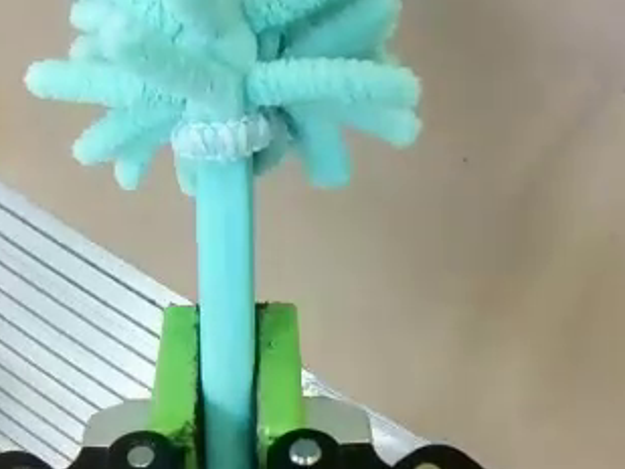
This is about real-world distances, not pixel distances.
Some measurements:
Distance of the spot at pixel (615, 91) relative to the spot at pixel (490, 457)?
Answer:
~260 mm
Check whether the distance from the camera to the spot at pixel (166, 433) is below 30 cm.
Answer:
yes
